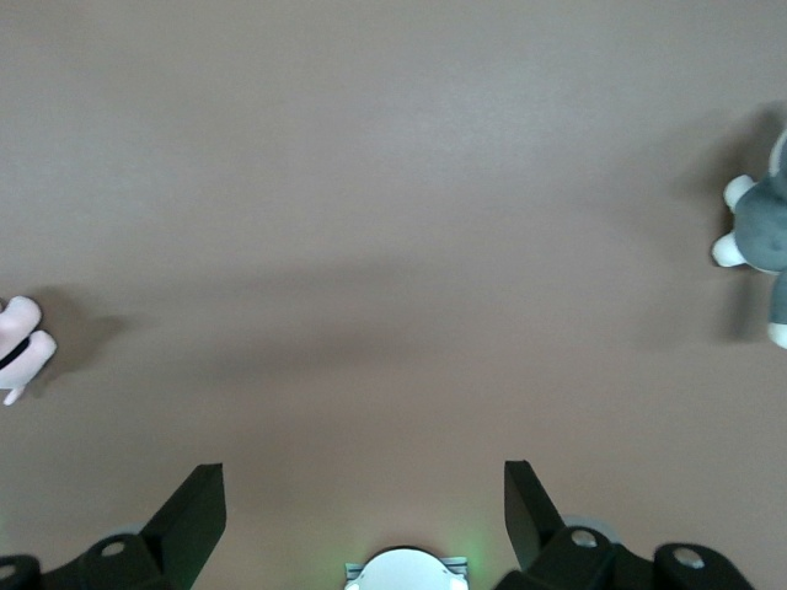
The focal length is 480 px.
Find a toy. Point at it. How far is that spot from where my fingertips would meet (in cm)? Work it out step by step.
Where the fingertips would meet: pixel (365, 470), depth ≈ 16.4 cm
Toy: pixel (26, 349), depth ≈ 61.8 cm
Ahead = object depth - fingertip depth = 61.8 - 16.4 = 45.4 cm
Right of the fingertips ≈ -47.5 cm
Down from the fingertips ≈ 0.9 cm
Straight-line distance = sqrt(ahead^2 + right^2 + down^2) = sqrt(45.4^2 + (-47.5)^2 + 0.9^2) = 65.7 cm
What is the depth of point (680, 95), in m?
0.559
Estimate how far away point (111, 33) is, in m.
0.565
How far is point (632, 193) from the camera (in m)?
0.587
